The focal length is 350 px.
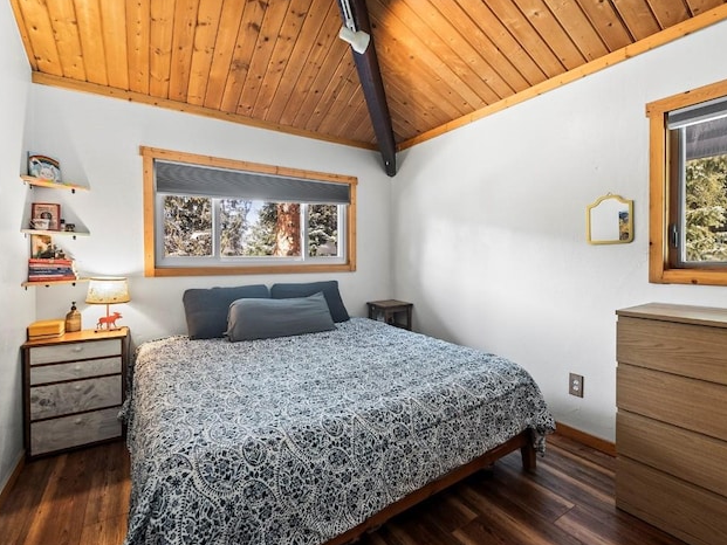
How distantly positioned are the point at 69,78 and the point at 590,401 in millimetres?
4116

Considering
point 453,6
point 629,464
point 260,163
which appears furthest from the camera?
point 260,163

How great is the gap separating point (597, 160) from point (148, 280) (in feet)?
10.7

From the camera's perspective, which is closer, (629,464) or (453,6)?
(629,464)

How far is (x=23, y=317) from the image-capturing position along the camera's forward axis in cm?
210

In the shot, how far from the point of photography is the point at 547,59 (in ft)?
7.48

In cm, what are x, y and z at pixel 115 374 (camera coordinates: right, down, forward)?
(-160, 66, 228)

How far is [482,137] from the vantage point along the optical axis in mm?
2901

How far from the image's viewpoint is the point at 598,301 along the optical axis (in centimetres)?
220

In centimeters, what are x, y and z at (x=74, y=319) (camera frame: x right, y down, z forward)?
(-195, 32, 239)

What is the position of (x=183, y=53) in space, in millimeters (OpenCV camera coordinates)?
(-1246, -1520, 2434)

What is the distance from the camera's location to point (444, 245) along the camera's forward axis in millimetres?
3296

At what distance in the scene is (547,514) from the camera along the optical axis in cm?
163

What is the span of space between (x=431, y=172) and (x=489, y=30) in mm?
1317

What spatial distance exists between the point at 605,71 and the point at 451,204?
1410 millimetres

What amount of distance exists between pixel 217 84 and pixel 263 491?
2.81 metres

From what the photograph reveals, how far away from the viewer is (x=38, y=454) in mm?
2089

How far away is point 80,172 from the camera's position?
250 cm

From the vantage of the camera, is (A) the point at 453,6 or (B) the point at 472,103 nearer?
(A) the point at 453,6

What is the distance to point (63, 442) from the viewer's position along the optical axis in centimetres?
215

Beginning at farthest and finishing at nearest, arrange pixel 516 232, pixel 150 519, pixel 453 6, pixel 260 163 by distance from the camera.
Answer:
pixel 260 163, pixel 516 232, pixel 453 6, pixel 150 519

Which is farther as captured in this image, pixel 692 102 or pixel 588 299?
pixel 588 299

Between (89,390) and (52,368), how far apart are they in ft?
0.78
